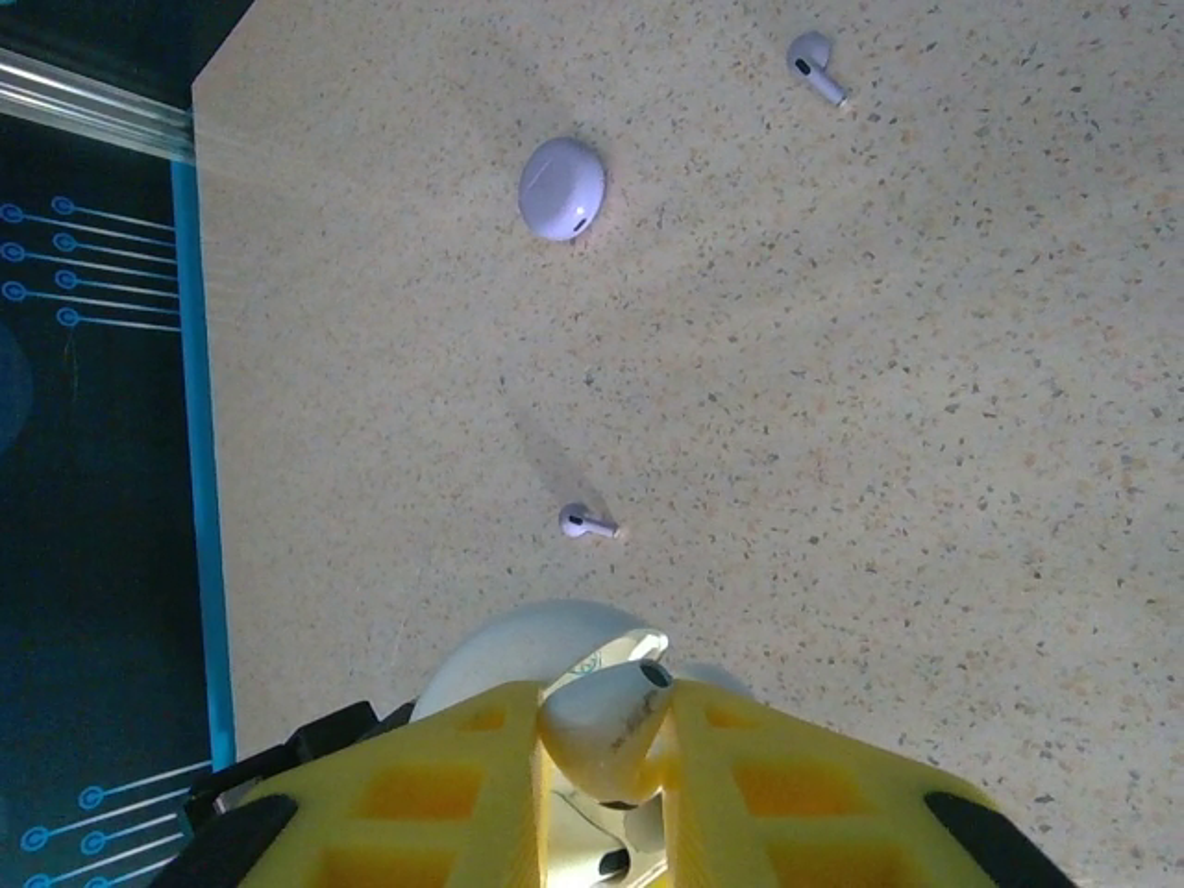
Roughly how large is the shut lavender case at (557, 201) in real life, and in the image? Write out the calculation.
True size ≈ 4.8 cm
Endpoints: (545, 237), (578, 140)
Size in the image = √((578 − 545)² + (237 − 140)²) = 102 px
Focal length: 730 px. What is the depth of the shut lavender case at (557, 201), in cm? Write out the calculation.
Depth = focal length × true size ÷ size in the image = 730 × 4.8 ÷ 102 = 34.4 cm
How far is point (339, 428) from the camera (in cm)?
51.8
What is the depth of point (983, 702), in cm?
24.4
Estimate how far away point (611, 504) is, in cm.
35.2
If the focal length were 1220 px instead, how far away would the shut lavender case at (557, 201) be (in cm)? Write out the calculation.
Depth = focal length × true size ÷ size in the image = 1220 × 4.8 ÷ 102 = 57.4 cm
